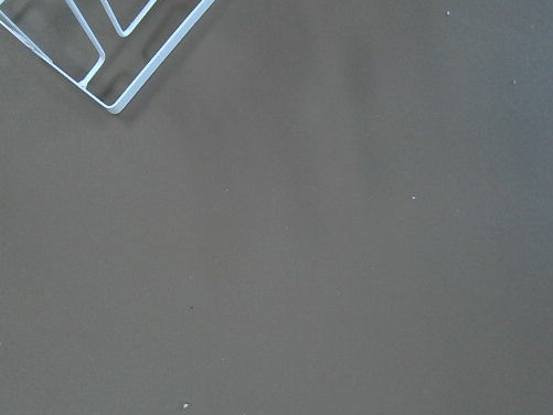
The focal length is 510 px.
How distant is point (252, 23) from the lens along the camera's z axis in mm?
352

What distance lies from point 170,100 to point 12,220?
0.420ft

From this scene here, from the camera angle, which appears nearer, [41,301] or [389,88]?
[41,301]

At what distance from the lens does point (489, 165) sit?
35.5 cm

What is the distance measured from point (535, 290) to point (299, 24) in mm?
242

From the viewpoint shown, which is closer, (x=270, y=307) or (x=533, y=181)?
(x=270, y=307)

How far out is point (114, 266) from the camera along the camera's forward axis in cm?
32.9

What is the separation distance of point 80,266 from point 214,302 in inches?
3.53

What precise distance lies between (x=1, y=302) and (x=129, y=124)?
14.0 cm

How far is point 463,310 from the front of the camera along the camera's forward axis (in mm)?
344

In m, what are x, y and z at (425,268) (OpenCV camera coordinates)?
(0.099, 0.041, 0.345)

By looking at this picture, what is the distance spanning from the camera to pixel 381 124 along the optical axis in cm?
35.2

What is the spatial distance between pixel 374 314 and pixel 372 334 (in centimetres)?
1.4

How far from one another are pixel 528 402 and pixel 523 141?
17.5cm

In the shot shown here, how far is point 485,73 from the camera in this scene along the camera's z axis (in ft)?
1.187

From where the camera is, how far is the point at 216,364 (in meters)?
0.329

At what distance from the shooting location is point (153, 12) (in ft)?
1.140

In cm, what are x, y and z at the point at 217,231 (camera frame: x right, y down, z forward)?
(-3.9, 1.6, 33.7)

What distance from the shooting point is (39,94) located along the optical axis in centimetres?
33.6

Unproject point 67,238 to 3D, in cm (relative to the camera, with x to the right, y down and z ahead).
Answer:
(-13.5, 2.0, 32.9)

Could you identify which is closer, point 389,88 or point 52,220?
point 52,220
